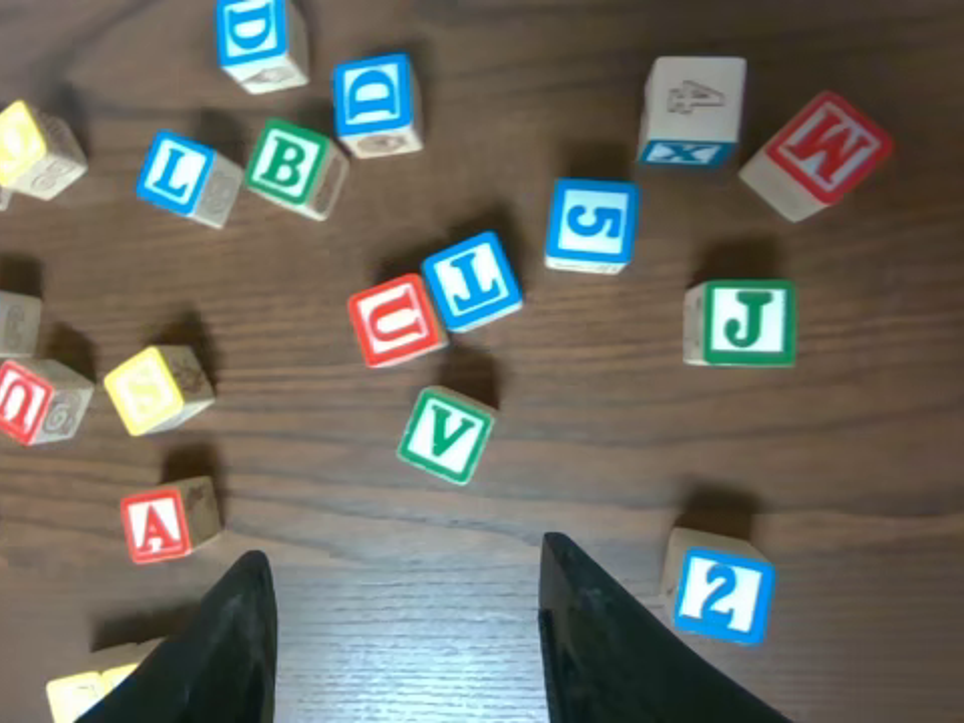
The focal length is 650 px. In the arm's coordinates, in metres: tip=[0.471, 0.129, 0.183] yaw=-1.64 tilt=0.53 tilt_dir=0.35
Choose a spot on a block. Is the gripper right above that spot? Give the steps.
Block: pixel (828, 149)
Spot straight below the gripper: (490, 462)
Gap right in the image ~ 0.117 m
Gap up in the image ~ 0.114 m
Image right, in the arm's axes = (cos(yaw), sin(yaw)) = (cos(-1.64), sin(-1.64)) = (-0.069, -0.998)
Image up, in the arm's axes = (-sin(yaw), cos(yaw)) = (0.998, -0.069)
Move = gap right * image right + gap up * image up = 0.117 * (-0.069, -0.998) + 0.114 * (0.998, -0.069) = (0.106, -0.125) m
Goal = tip + move = (0.471, 0.129) + (0.106, -0.125) = (0.577, 0.004) m
Length of the move = sqrt(0.106**2 + (-0.125)**2) = 0.164 m
Lined up (within 0.02 m)? 0.164 >= 0.02, so no
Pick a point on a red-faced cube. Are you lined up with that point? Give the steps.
Red-faced cube: pixel (400, 332)
Spot straight below the gripper: (490, 462)
Gap right in the image ~ -0.033 m
Gap up in the image ~ 0.053 m
Image right, in the arm's axes = (cos(yaw), sin(yaw)) = (cos(-1.64), sin(-1.64)) = (-0.069, -0.998)
Image up, in the arm's axes = (-sin(yaw), cos(yaw)) = (0.998, -0.069)
Move = gap right * image right + gap up * image up = -0.033 * (-0.069, -0.998) + 0.053 * (0.998, -0.069) = (0.055, 0.029) m
Goal = tip + move = (0.471, 0.129) + (0.055, 0.029) = (0.526, 0.158) m
Length of the move = sqrt(0.055**2 + 0.029**2) = 0.062 m
Lined up (within 0.02 m)? 0.062 >= 0.02, so no
